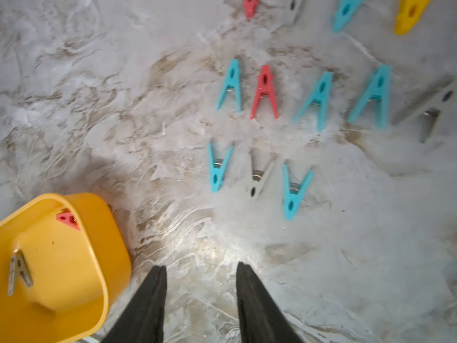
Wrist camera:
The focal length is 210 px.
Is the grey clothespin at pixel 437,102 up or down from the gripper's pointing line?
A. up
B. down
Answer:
A. up
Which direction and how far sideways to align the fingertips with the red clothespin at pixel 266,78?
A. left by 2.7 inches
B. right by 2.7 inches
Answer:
B. right by 2.7 inches
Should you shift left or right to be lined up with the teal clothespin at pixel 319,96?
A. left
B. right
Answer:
B. right
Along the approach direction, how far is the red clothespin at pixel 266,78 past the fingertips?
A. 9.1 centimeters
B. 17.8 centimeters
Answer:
B. 17.8 centimeters
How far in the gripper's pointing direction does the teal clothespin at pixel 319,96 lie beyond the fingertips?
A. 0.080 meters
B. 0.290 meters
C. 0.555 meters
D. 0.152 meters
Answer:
D. 0.152 meters
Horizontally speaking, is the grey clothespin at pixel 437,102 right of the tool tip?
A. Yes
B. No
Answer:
A. Yes
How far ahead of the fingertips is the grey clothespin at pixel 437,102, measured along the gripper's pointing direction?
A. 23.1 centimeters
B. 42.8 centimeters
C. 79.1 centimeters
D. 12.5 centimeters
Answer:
D. 12.5 centimeters
